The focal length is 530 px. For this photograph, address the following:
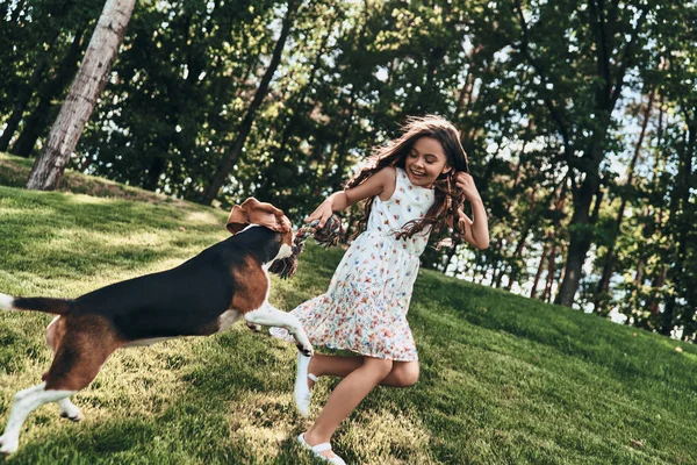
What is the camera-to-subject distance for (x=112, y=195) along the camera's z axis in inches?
517

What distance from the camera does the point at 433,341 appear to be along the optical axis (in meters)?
6.82

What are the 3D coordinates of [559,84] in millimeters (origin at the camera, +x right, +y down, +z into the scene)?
(7057, -4957, 17672)

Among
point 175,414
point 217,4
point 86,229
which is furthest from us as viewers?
point 217,4

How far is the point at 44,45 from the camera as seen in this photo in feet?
72.8

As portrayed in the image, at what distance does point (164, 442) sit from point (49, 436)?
1.86 ft

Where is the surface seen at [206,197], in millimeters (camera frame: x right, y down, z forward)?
(-5466, -1361, 20281)

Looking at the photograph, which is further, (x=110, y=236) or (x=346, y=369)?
(x=110, y=236)

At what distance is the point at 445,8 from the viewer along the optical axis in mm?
19625

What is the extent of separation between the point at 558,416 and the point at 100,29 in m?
9.64

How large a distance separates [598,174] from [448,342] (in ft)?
44.1

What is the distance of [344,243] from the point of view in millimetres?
3938

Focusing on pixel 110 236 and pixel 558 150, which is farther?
pixel 558 150

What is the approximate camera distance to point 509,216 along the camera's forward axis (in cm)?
2464

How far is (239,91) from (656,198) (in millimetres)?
18785

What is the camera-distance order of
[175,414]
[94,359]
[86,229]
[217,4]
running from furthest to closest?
[217,4]
[86,229]
[175,414]
[94,359]

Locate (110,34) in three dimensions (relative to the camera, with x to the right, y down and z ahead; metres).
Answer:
(-4.33, -3.61, 9.63)

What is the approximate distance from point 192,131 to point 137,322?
2105 centimetres

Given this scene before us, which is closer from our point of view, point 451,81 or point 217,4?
point 217,4

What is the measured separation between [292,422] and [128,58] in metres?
22.0

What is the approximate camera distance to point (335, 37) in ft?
81.5

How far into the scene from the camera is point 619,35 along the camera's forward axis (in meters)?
17.9

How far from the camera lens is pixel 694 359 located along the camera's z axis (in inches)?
384
